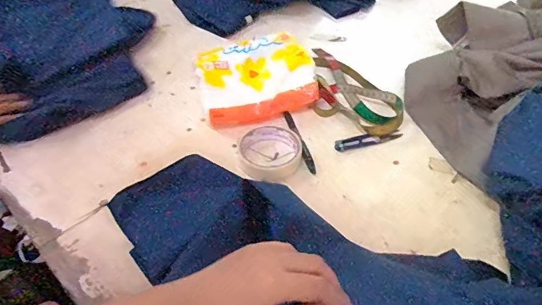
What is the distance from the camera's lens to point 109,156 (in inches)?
23.77

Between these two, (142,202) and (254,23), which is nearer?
(142,202)

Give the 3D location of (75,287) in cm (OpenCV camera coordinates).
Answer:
(-21.8, 15.1, 46.5)

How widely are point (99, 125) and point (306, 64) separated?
0.332 meters

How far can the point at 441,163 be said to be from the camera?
1.915 feet

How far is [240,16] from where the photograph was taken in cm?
90.3

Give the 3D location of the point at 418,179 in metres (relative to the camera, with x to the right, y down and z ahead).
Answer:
(0.200, 0.036, 0.566)

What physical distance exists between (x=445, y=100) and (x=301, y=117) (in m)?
0.228

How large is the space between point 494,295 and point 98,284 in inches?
16.21

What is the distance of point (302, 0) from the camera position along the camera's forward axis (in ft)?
2.874

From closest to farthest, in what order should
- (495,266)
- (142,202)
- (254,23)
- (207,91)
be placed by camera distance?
(495,266), (142,202), (207,91), (254,23)

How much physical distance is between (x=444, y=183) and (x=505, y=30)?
0.984ft

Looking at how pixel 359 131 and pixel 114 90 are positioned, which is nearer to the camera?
pixel 359 131

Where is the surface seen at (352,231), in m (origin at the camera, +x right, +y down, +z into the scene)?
(0.101, 0.098, 0.519)

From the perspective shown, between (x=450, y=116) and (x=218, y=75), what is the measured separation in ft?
1.186

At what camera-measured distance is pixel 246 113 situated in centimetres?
62.2

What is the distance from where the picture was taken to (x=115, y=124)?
0.647 m

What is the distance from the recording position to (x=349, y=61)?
79.6 cm

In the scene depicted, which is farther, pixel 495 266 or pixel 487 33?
pixel 487 33

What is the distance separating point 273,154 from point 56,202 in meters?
0.295

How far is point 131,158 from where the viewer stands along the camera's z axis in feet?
1.978

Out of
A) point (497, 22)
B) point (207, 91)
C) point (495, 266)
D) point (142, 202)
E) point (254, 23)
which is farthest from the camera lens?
point (254, 23)

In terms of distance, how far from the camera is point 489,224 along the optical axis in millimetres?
504
